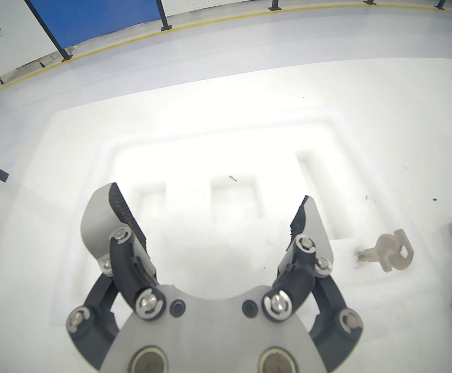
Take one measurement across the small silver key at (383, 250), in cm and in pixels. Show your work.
Real size ≈ 2.6 cm
Opposite edges: (379, 236), (390, 271)
Size in the image = √((390 - 379)² + (271 - 236)²) = 37 px
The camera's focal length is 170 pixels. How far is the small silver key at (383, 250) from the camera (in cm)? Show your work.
Depth = focal length · real size / size in the image = 170 · 2.6 / 37 = 11.9 cm
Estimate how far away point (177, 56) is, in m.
1.686
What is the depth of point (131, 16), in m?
2.066
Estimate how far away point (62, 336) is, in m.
0.148
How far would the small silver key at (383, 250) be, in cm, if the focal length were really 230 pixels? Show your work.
Depth = focal length · real size / size in the image = 230 · 2.6 / 37 = 16.2 cm
